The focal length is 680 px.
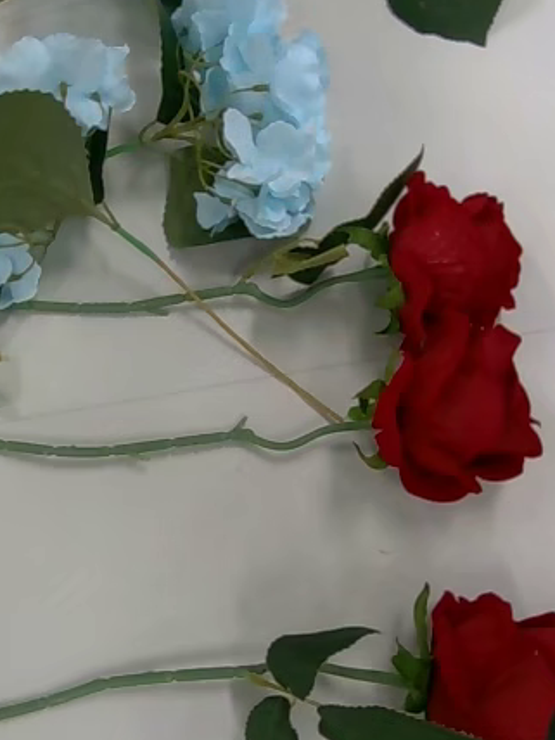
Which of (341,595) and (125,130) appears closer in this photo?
(341,595)

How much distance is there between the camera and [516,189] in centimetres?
43.1

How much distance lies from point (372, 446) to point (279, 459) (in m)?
0.050

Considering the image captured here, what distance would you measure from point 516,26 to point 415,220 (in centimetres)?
22.9

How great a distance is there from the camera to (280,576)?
1.111ft

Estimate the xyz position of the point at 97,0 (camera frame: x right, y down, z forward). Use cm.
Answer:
(-14.1, -29.1, 53.2)

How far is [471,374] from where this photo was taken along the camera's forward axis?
1.019ft

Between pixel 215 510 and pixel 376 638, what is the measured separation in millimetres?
101

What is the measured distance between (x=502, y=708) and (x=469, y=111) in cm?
36.1

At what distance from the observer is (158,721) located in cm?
31.3

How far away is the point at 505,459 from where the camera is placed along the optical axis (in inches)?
12.38

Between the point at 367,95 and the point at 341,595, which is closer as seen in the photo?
the point at 341,595

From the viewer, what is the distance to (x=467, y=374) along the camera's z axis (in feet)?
1.020

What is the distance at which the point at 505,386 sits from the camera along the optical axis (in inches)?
12.25

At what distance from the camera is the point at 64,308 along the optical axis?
410 mm

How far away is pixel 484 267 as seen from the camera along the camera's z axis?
34.5 centimetres

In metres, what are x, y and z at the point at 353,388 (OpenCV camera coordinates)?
(0.041, 0.010, 0.380)

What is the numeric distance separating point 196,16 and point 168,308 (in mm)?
176

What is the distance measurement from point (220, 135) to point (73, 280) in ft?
0.413

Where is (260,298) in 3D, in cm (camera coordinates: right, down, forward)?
(-1.1, -4.2, 40.6)
